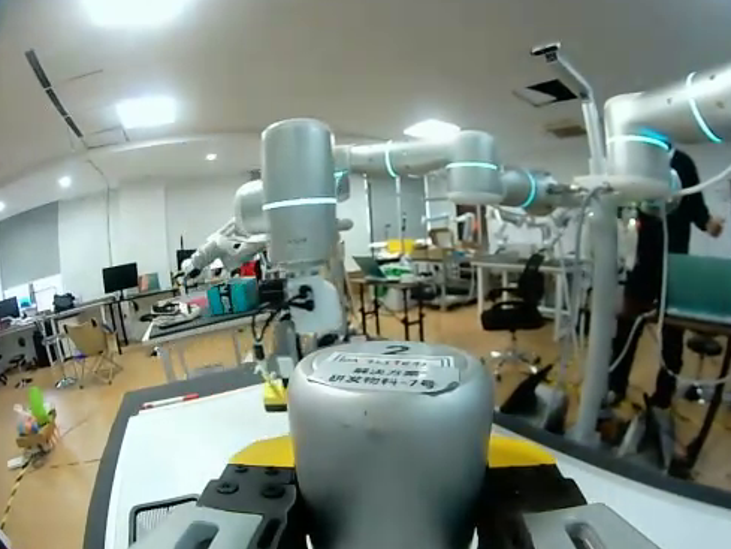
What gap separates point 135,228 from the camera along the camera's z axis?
3.96 m

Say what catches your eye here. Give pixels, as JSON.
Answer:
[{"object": "white label", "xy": [383, 371]}]

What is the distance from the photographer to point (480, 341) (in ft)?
9.76

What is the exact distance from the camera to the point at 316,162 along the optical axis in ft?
1.24

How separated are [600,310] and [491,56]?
243.3cm

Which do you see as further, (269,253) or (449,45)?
(449,45)

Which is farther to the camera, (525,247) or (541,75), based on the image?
(525,247)

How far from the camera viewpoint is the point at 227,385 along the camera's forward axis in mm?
659

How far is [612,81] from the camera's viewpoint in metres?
1.95

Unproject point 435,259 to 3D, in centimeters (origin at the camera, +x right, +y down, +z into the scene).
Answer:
(96.7, -21.3, 430.7)

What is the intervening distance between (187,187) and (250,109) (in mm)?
2144

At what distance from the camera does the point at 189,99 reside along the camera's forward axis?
2.41 m

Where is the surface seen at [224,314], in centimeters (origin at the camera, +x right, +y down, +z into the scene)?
(-75.1, 20.0, 156.0)

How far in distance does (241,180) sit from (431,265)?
342.7cm

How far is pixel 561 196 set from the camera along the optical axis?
32.76 inches

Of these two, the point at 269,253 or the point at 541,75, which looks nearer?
the point at 269,253

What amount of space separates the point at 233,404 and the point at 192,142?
3845 mm

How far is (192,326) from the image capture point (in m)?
1.39
